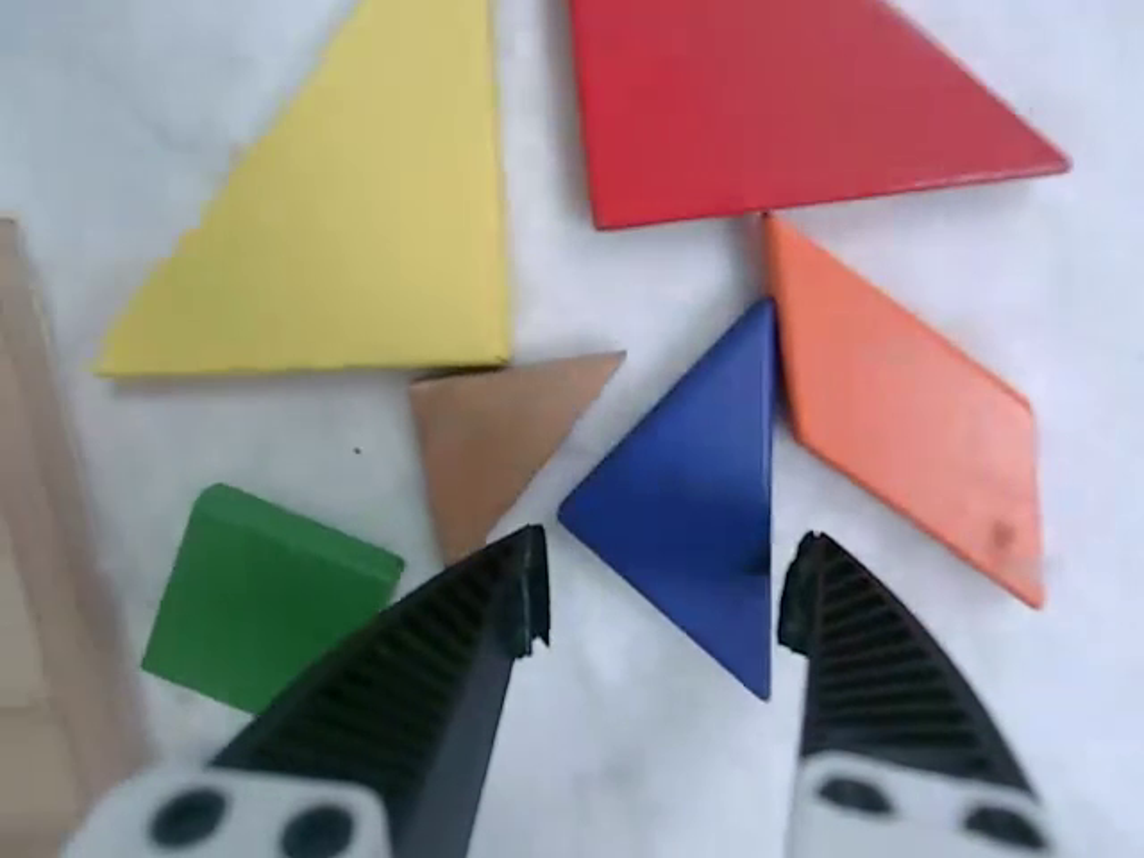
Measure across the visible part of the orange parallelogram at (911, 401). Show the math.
Physical size ≈ 2.5 cm
Edges: (855, 481), (953, 343)
Apparent size = √((953 - 855)² + (481 - 343)²) = 169 px
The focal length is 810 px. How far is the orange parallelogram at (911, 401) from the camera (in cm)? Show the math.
Depth = focal length · physical size / apparent size = 810 · 2.5 / 169 = 12.0 cm
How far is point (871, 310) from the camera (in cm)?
12.1
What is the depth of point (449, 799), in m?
0.09
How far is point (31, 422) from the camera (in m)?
0.14
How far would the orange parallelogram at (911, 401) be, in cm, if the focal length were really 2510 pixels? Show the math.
Depth = focal length · physical size / apparent size = 2510 · 2.5 / 169 = 37.1 cm
